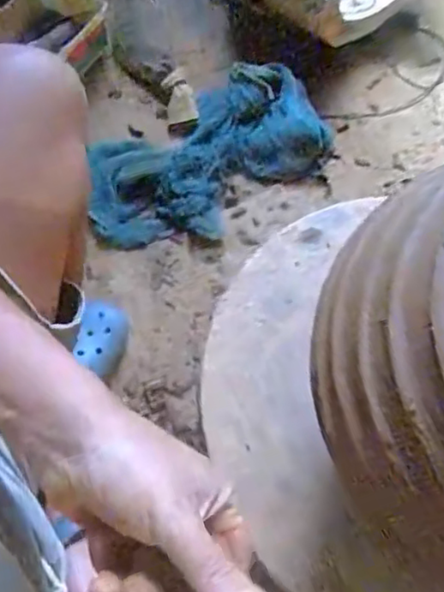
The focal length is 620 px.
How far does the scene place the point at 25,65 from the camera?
47.8 cm

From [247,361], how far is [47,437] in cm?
26.5

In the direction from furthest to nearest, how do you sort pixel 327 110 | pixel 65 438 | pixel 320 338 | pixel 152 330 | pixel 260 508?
1. pixel 327 110
2. pixel 152 330
3. pixel 260 508
4. pixel 320 338
5. pixel 65 438

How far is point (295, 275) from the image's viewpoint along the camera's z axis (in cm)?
60.1

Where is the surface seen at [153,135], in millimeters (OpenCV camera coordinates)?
(-104, -240, 906)

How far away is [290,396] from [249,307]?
0.088m

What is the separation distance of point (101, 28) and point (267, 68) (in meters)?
0.265

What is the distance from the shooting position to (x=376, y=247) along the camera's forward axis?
1.255 feet

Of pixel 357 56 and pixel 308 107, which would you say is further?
pixel 357 56

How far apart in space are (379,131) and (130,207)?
414 mm

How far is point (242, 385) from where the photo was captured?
0.554 meters

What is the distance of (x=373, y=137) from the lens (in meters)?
0.979

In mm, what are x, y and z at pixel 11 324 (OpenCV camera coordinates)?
(-122, 16, 349)

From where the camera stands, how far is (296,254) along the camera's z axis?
23.96 inches

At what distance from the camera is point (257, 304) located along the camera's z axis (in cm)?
58.3

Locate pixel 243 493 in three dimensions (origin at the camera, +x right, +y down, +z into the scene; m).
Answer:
(0.016, 0.168, 0.542)

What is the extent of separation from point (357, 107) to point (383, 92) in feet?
0.179

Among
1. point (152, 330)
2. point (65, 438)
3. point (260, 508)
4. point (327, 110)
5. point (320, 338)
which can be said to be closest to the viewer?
point (65, 438)

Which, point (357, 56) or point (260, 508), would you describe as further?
point (357, 56)

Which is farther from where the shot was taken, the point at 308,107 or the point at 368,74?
the point at 368,74

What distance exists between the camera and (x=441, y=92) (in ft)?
3.326

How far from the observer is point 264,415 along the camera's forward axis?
0.549 m

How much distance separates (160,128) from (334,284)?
0.580 metres
